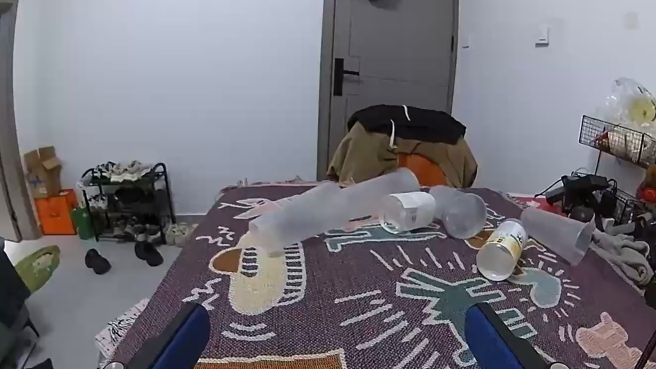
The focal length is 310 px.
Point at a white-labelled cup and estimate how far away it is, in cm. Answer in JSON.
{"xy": [407, 209], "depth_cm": 50.2}
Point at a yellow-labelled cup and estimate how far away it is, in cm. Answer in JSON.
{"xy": [501, 251], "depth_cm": 38.8}
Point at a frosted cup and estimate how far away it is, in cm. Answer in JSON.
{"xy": [558, 231], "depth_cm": 45.1}
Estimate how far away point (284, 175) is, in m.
1.916
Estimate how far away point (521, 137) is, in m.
1.199
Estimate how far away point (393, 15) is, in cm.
155.4
